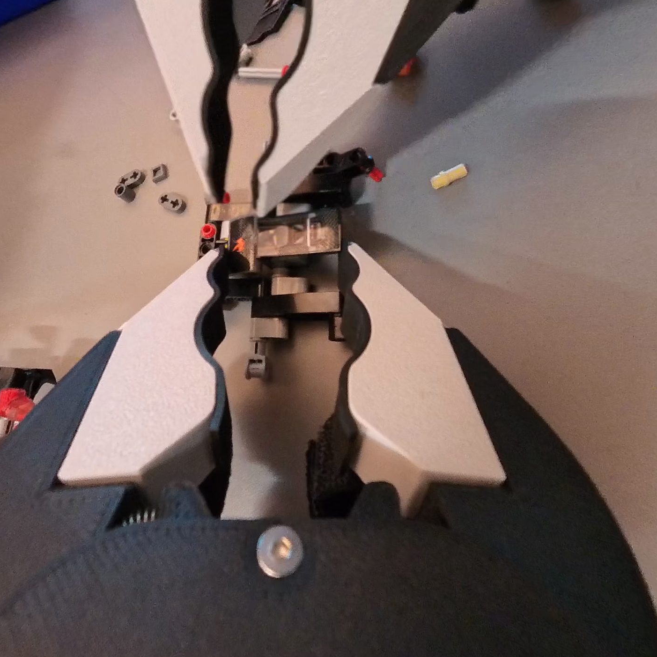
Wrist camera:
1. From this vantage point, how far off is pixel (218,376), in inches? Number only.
3.1
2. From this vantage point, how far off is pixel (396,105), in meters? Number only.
0.157
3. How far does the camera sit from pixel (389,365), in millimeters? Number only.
86
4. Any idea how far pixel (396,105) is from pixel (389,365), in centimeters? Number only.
12.8
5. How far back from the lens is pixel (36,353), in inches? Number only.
7.3
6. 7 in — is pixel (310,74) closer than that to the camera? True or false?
True.
